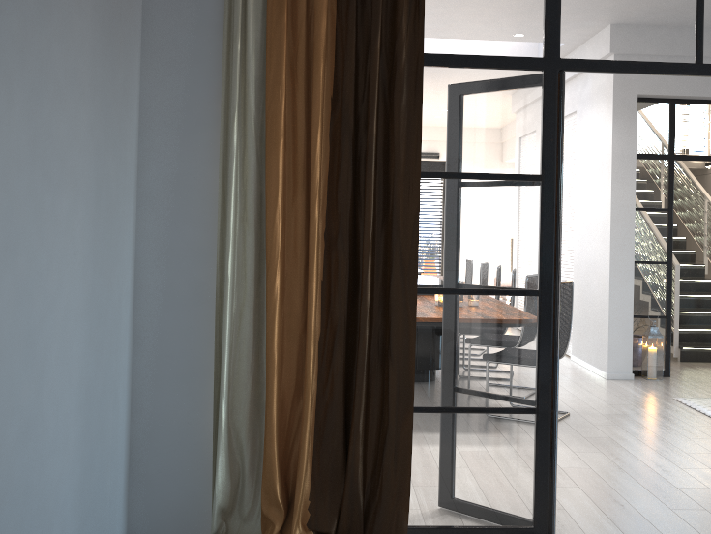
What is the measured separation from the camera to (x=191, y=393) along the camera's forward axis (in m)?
3.56

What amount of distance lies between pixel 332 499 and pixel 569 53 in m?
2.17

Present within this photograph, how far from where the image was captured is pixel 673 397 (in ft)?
23.9

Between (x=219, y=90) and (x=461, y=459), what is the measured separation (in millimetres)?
1912

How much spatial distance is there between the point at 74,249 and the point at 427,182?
163 cm

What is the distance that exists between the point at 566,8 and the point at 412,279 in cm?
145

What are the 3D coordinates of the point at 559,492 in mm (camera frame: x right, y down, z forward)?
(1077, 1188, 4566)

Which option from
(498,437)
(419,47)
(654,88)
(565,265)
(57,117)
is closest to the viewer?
(57,117)

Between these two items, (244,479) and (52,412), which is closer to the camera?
(52,412)

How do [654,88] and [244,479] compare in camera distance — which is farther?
[654,88]

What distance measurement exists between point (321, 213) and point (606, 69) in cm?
145

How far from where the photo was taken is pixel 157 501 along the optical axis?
3.58 meters

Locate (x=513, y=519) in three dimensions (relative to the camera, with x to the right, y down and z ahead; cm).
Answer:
(70, 111, 385)

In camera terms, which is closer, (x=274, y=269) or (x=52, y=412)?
(x=52, y=412)

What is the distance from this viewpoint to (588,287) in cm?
869

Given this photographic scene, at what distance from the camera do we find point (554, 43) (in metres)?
3.75

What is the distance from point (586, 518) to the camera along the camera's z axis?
4.18 metres

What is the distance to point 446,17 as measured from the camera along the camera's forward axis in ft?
12.3

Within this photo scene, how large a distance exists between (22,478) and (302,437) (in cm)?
128

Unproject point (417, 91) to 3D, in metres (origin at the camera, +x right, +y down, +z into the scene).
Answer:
(0.25, -0.70, 3.38)

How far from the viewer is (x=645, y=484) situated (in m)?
4.74

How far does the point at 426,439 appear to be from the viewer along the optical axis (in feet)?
12.5

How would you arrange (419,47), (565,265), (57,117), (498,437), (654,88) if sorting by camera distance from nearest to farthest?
(57,117)
(419,47)
(498,437)
(654,88)
(565,265)
